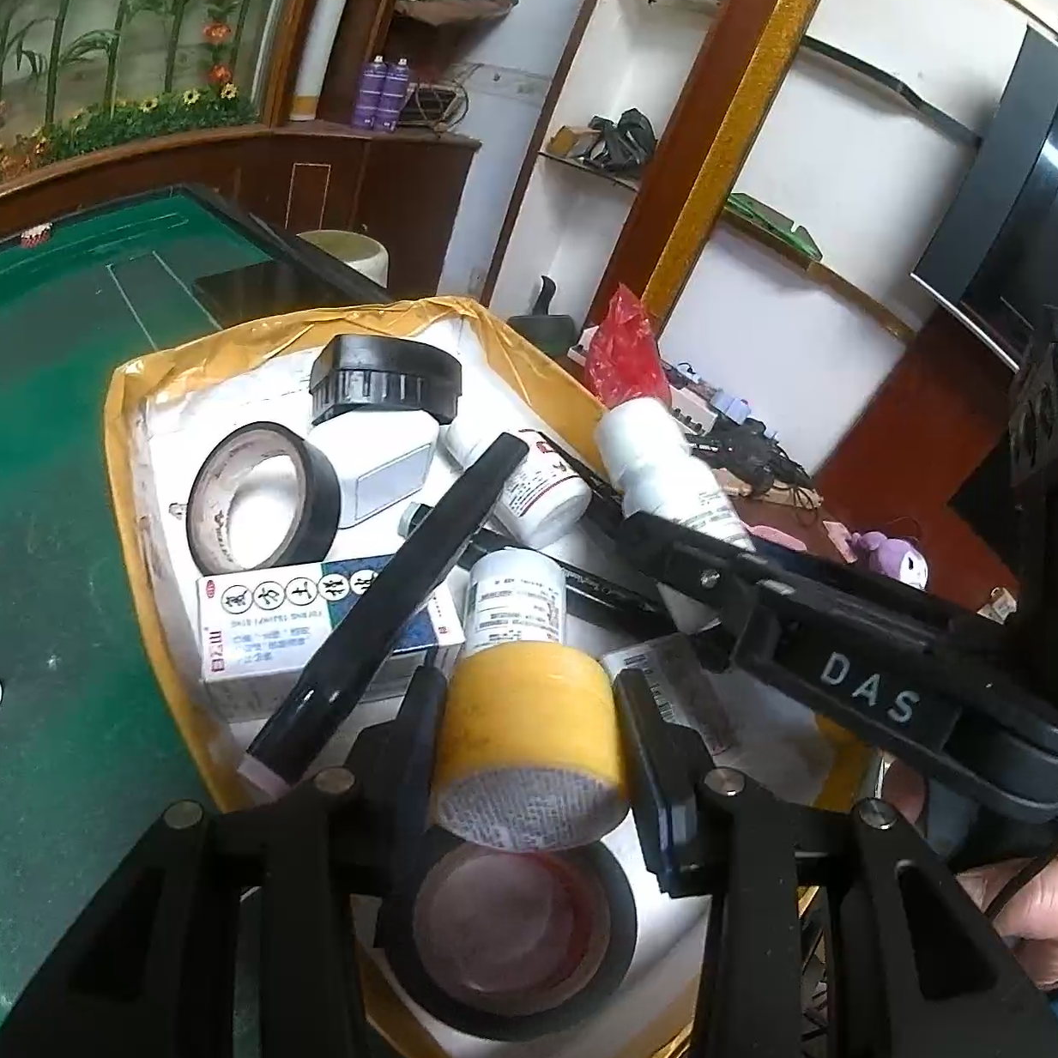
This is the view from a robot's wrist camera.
Operator: To blur out the part of the gold-rimmed box at pixel 128,475 for privacy, which half of the image should I blur, left or right?
A) right B) left
Robot: B)
Operator: A list sorted from nearest to farthest from the camera puts the black tape roll before the black cap at pixel 389,381. Is that order correct or wrong?
A) wrong B) correct
Robot: B)
